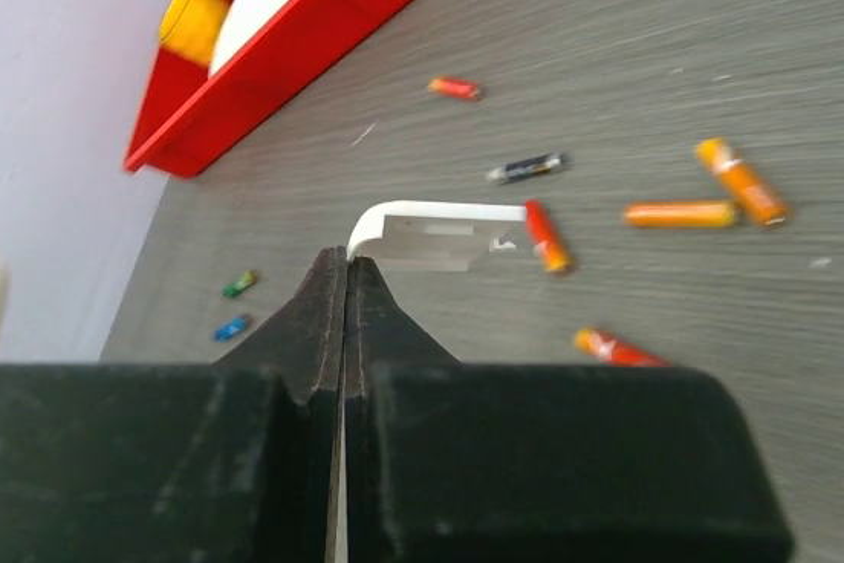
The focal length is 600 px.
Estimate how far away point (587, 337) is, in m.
0.247
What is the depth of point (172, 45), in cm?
72.6
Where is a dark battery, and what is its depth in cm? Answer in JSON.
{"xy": [516, 172], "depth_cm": 31.5}
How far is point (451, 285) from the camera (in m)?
0.330
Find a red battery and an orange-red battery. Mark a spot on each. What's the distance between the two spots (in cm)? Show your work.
Red battery: at (448, 87), depth ~ 38.3 cm
Orange-red battery: at (760, 202), depth ~ 21.5 cm
Gap across the image ~ 11.3 cm
Depth gap = 38.3 - 21.5 = 16.8 cm
Straight-line distance = sqrt(gap across the image**2 + depth gap**2) = sqrt(11.3**2 + 16.8**2) = 20.2 cm
